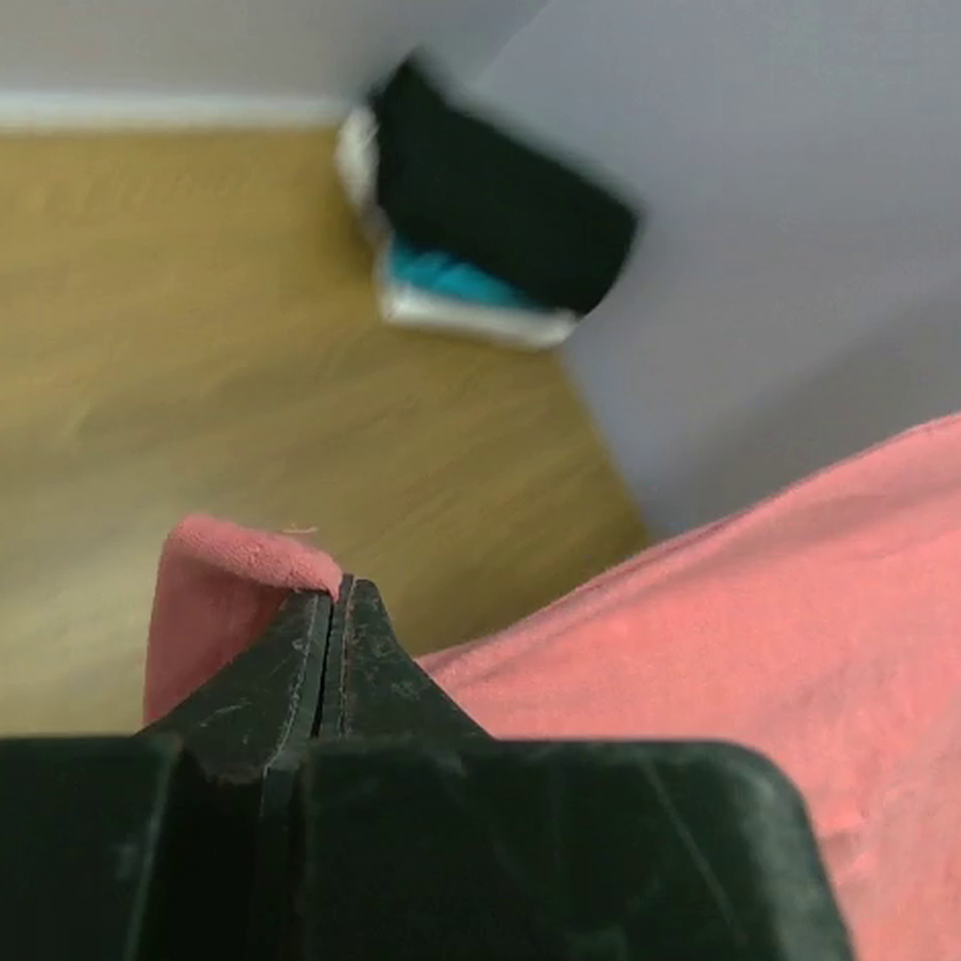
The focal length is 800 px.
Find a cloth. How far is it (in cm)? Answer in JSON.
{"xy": [466, 192], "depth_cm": 68.5}
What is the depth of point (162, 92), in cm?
64.7
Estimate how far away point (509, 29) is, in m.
0.822
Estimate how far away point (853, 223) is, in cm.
68.6
